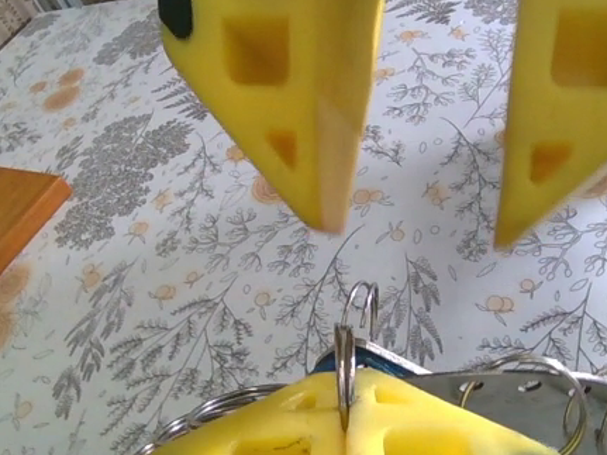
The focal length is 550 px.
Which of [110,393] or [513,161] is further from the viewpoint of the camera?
[110,393]

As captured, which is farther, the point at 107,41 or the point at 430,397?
the point at 107,41

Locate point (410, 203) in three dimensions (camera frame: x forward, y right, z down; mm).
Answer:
(346, 68, -15)

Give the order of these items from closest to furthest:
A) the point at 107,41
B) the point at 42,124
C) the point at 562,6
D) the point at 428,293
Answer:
the point at 562,6 < the point at 428,293 < the point at 42,124 < the point at 107,41

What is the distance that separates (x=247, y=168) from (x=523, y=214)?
350 mm

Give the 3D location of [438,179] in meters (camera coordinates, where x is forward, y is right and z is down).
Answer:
(0.353, 0.089, -0.031)

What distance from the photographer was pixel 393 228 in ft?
1.105

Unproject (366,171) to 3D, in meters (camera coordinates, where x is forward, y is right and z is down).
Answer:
(0.377, 0.044, -0.039)

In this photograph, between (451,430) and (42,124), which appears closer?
(451,430)

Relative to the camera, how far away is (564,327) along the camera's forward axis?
0.265 metres

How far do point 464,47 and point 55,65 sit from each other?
456 mm

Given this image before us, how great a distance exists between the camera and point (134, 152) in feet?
1.536

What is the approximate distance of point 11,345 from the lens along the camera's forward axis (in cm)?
36.2

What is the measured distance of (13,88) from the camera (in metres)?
0.617

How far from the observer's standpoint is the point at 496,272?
296 mm

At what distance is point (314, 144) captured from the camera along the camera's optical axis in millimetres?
80

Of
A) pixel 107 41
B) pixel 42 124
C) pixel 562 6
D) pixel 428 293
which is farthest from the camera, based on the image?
pixel 107 41

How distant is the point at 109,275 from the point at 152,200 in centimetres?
6.8

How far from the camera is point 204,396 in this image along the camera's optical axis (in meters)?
0.299

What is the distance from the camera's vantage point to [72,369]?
0.336m

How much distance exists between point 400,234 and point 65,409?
21.6 cm

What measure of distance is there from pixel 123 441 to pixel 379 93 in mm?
299

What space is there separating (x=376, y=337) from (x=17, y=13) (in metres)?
0.709
